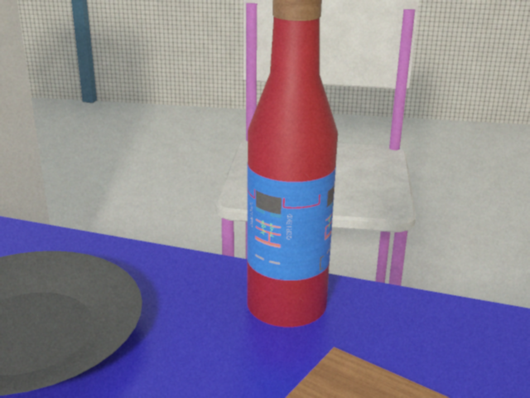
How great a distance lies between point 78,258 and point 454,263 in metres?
1.811

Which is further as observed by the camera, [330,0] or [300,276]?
[330,0]

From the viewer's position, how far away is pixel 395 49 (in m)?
1.704

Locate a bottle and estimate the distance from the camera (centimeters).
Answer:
(291, 176), 44.2 centimeters

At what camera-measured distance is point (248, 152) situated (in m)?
0.459

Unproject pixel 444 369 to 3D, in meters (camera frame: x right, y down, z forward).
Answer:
(0.119, 0.112, 0.459)

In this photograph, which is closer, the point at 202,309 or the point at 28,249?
the point at 202,309

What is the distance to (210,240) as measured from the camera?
90.22 inches

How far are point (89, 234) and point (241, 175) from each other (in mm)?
1060

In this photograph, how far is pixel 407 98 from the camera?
10.824 feet

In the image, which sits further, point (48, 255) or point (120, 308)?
point (48, 255)

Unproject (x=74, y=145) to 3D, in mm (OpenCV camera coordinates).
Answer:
(-816, -229, 2982)

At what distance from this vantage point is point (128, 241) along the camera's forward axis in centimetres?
59.9

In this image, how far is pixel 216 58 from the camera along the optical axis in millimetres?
3321

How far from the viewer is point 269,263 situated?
18.74 inches

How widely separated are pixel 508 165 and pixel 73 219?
1.740 m

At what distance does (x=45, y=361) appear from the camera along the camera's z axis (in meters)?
0.454
